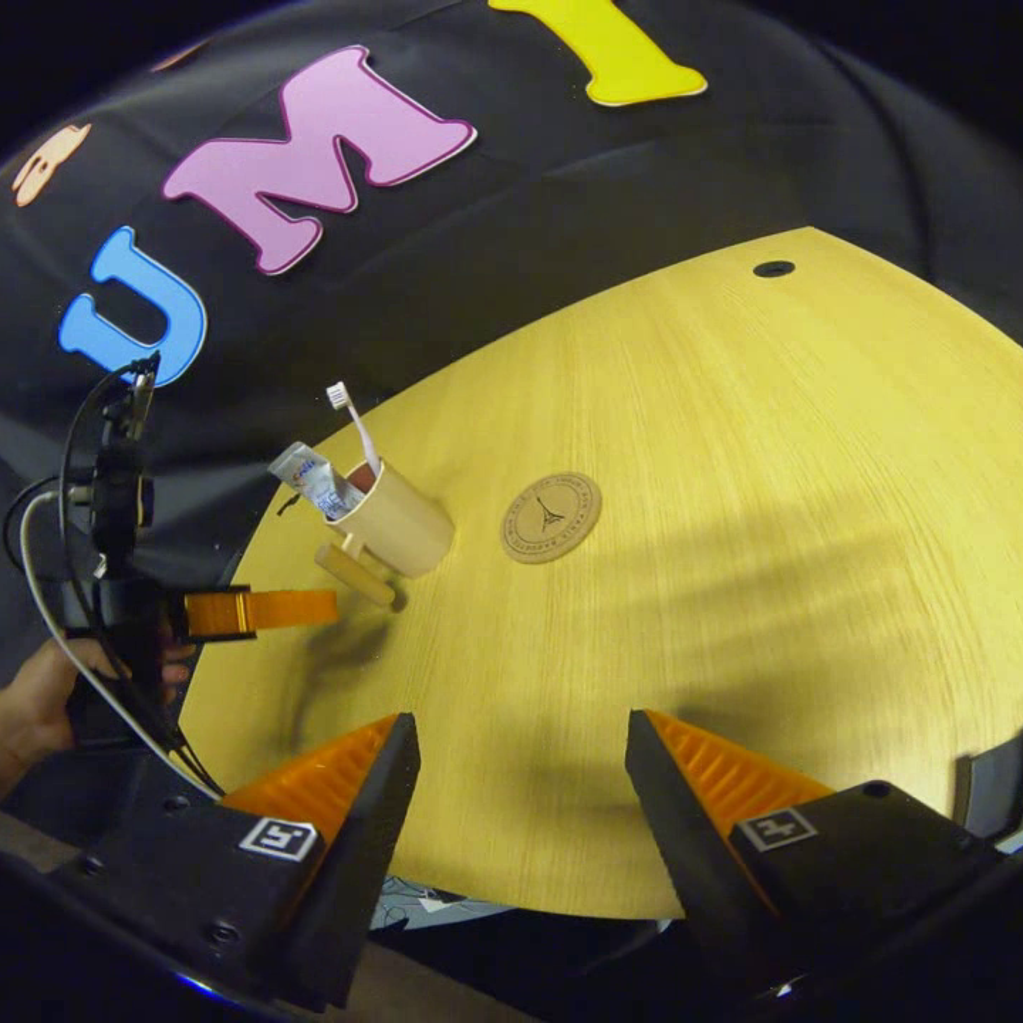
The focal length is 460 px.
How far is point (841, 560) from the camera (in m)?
0.194
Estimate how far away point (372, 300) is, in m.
0.595
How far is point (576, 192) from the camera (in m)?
0.446
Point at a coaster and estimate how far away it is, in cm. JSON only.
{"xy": [550, 517], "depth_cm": 35.9}
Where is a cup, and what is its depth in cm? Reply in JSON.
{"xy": [394, 523], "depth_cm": 37.7}
